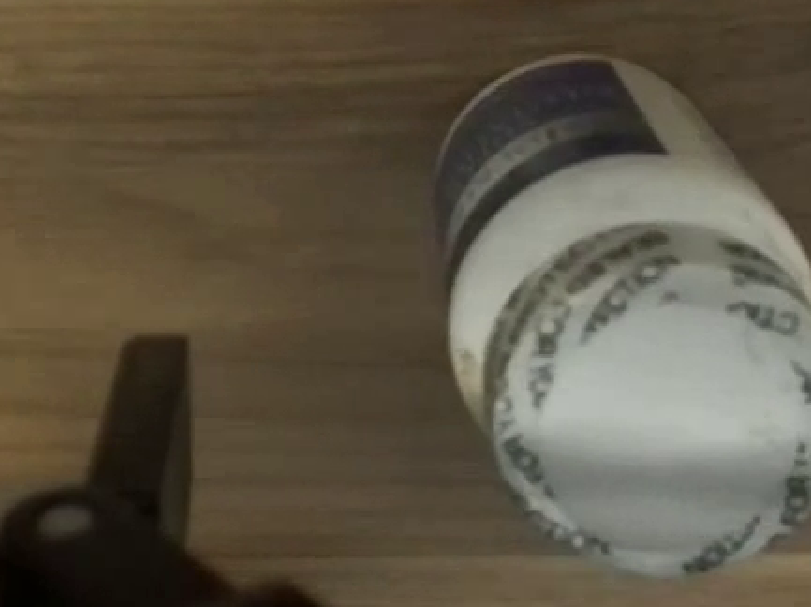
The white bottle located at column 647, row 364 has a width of 0.04 meters.
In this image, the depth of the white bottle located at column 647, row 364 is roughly 0.15 meters.
